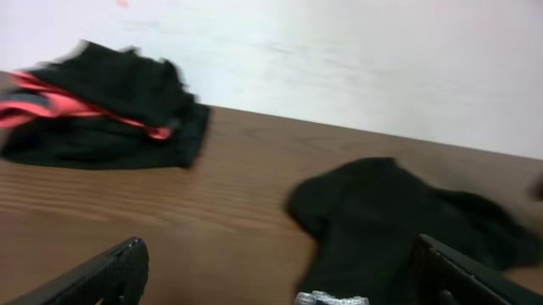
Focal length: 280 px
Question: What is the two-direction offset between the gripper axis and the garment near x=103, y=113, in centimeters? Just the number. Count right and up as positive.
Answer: [-20.9, -3.1]

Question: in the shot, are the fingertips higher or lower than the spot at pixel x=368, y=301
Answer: higher

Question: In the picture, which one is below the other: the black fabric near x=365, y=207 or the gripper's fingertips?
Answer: the gripper's fingertips

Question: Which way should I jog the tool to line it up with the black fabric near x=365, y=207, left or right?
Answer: right

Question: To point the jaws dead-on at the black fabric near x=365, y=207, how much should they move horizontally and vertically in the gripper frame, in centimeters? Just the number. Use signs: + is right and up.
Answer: [11.3, -13.7]

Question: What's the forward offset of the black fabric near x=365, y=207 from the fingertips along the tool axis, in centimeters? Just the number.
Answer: 20.3

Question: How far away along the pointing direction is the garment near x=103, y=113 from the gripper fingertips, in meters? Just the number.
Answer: 0.251

